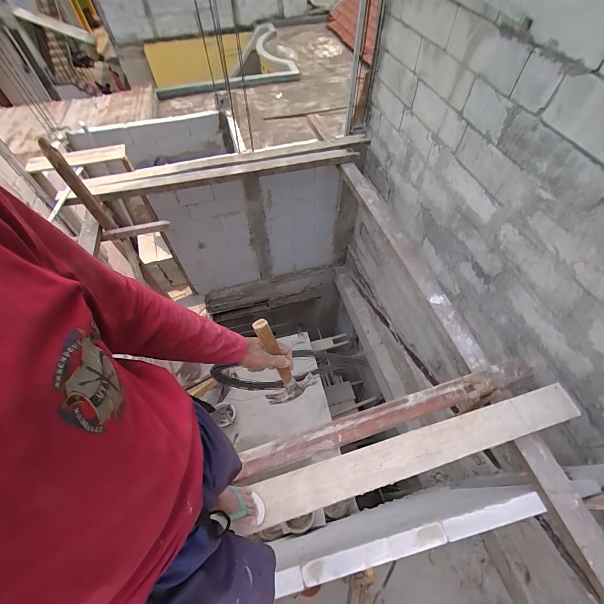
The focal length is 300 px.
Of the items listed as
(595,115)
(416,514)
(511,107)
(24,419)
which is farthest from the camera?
(416,514)

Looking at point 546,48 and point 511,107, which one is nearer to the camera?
point 546,48

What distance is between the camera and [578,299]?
1.367m

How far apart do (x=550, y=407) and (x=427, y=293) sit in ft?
2.545

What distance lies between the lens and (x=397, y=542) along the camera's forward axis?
4.019 ft

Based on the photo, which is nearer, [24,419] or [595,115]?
[24,419]

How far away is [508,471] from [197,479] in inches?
101.66

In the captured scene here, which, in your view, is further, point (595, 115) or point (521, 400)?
point (521, 400)

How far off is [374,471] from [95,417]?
125.0cm

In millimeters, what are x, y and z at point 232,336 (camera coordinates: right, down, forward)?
(-135, 66, 584)

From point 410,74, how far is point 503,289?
156.8 centimetres

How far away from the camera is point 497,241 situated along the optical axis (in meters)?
1.717

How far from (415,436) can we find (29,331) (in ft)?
4.638

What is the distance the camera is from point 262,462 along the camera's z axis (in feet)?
4.127

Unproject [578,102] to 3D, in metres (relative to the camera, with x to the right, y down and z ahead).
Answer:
(1.088, -0.785, 1.192)

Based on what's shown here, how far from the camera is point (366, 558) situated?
120.6 centimetres

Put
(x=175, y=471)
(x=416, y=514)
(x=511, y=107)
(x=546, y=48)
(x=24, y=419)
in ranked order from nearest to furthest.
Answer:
(x=24, y=419) < (x=175, y=471) < (x=546, y=48) < (x=511, y=107) < (x=416, y=514)

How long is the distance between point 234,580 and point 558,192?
1.798 meters

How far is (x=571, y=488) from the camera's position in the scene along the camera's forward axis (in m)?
1.250

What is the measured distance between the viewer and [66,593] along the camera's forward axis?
211mm

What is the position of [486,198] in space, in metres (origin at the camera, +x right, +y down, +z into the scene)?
(1.062, -0.596, 1.742)

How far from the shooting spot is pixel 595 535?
3.722 feet

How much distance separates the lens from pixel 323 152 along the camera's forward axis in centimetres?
253.1
